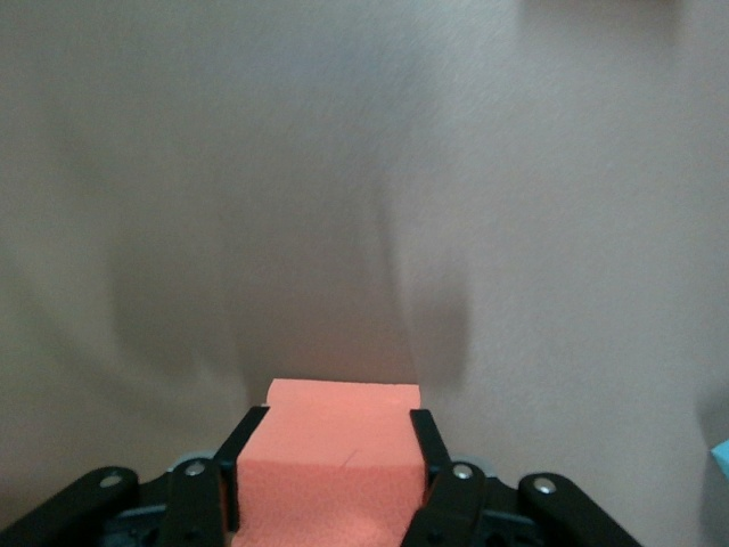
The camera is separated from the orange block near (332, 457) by 123 millimeters.
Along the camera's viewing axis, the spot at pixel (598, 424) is 179 millimeters out.
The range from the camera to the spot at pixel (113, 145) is 175 millimeters.
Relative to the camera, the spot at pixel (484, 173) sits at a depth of 170 millimeters.
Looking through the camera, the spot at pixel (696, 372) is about 175 millimeters away.
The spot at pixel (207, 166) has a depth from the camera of 174 millimeters.
